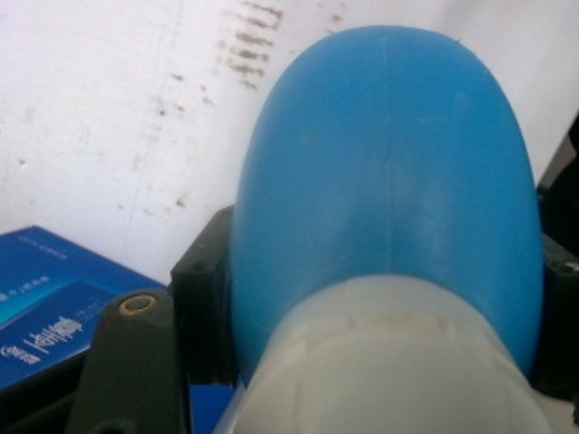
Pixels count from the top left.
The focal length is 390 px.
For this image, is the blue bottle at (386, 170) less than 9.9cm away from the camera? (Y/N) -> Y
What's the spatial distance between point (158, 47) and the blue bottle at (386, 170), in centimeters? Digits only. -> 30.6
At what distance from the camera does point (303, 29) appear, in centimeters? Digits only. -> 29.1
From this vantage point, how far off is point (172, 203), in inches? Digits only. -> 13.9
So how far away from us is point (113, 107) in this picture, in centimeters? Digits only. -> 34.3
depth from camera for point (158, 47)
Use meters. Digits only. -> 0.321
